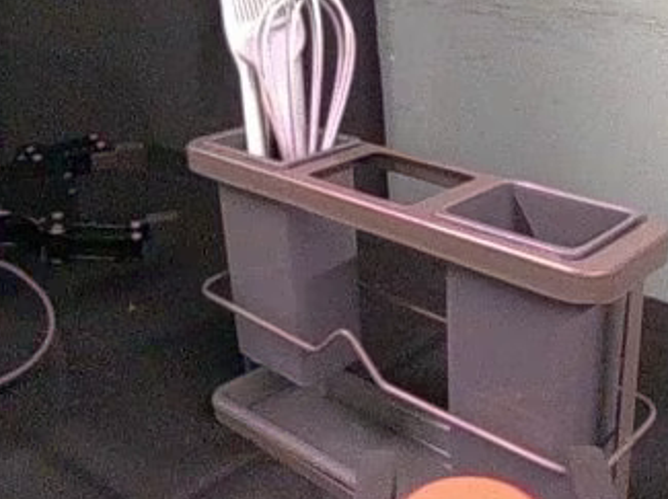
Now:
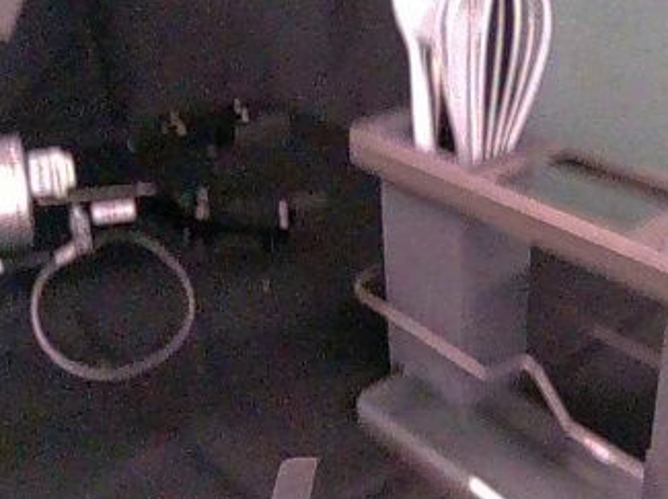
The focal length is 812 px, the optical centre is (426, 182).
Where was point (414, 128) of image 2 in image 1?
[247, 141]
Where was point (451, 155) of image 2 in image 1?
[277, 159]
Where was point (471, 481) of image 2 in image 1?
[316, 453]
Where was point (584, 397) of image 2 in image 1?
[418, 376]
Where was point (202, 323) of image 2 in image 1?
[67, 340]
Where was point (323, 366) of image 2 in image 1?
[183, 371]
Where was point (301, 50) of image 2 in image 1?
[170, 91]
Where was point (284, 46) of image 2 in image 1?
[154, 88]
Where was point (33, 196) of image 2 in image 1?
out of view
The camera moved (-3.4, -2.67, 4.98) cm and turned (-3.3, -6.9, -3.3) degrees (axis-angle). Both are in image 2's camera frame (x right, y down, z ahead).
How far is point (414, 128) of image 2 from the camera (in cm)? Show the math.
In image 1: (247, 141)
Lens distortion: small
Without the rotation = (247, 141) rotated by (3.3, 6.9, 3.3) degrees = (351, 88)
Parallax in x = 351 - 414 = -63 px
Pixels from centre = 351 - 426 = -75 px
Depth = (focal length * move right - pixels from centre * move ahead) / parallax = (812 * (-3.4) - (-75) * 4.98) / (-63) = (-2760.8 - (-373.5)) / (-63) = -2387.3 / (-63) = 37.9 cm
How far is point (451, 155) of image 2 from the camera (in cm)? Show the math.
In image 1: (277, 159)
Lens distortion: small
Without the rotation = (277, 159) rotated by (3.3, 6.9, 3.3) degrees = (379, 107)
Parallax in x = 379 - 451 = -72 px
Pixels from centre = 379 - 426 = -47 px
Depth = (focal length * move right - pixels from centre * move ahead) / parallax = (812 * (-3.4) - (-47) * 4.98) / (-72) = (-2760.8 - (-234.06)) / (-72) = -2526.74 / (-72) = 35.1 cm
